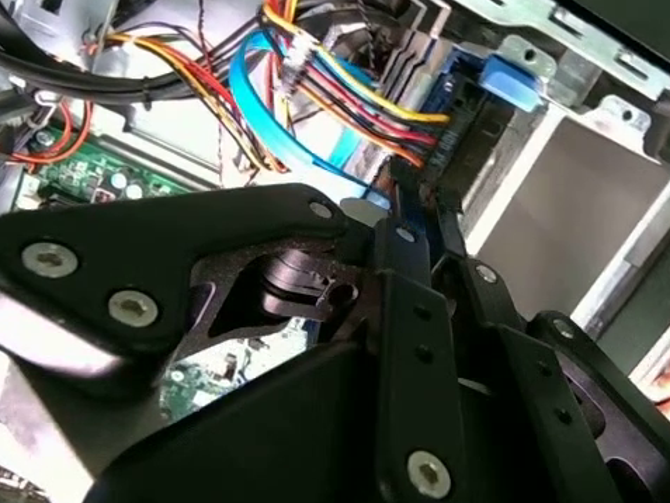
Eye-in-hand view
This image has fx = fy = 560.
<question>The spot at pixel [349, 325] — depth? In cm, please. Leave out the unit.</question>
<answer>10.3</answer>
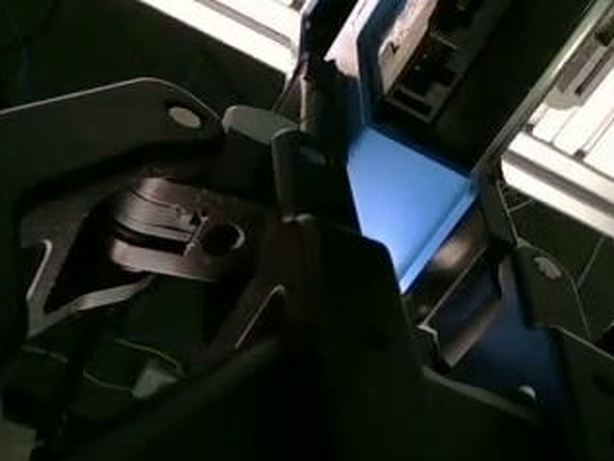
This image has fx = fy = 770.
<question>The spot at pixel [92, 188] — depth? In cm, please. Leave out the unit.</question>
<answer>9.2</answer>
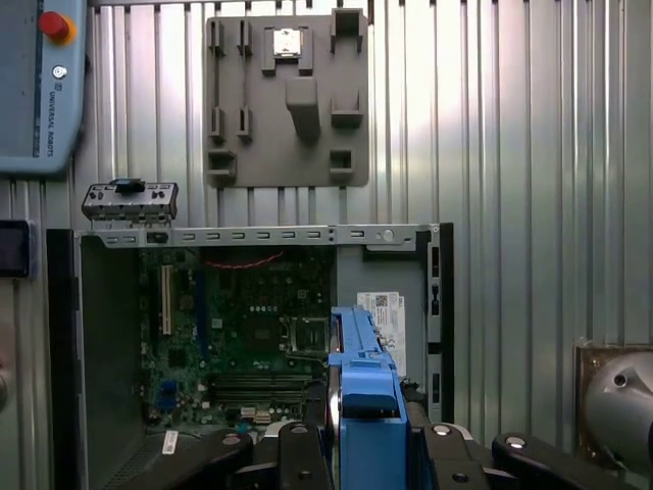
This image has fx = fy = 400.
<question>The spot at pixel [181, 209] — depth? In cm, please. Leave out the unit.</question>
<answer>52.6</answer>
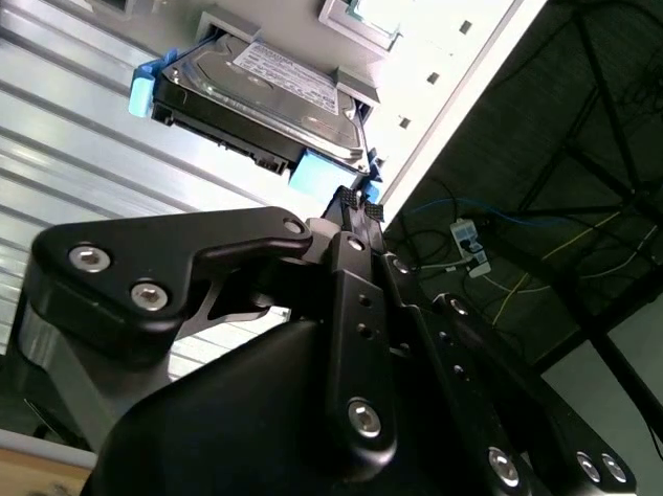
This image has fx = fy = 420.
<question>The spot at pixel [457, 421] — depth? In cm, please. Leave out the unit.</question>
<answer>7.2</answer>
